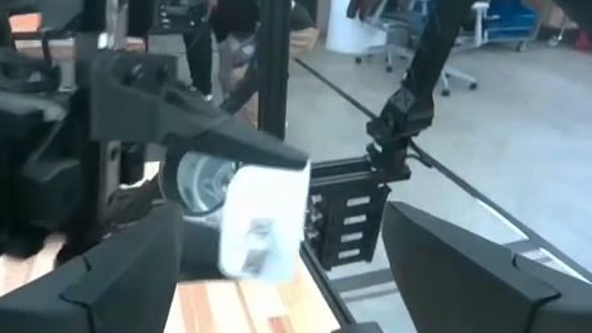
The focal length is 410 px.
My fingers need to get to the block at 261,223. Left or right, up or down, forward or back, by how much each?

6 millimetres left / 21 millimetres down / 35 millimetres forward

